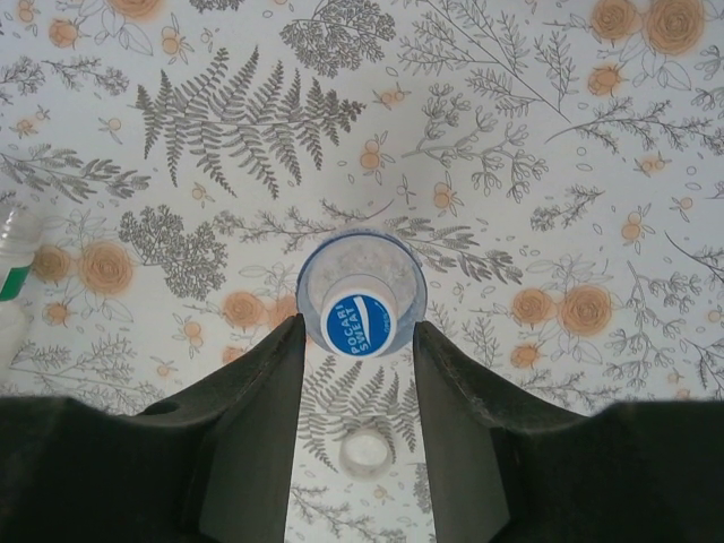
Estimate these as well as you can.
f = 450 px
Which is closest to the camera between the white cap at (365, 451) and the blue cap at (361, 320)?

the blue cap

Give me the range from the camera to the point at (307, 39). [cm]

around 29.8 centimeters

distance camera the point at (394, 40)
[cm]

around 29.7 centimeters

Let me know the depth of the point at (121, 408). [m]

around 0.350 meters

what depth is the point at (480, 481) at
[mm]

around 63 millimeters

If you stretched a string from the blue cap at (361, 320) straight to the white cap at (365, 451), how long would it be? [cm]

around 22.5 centimeters

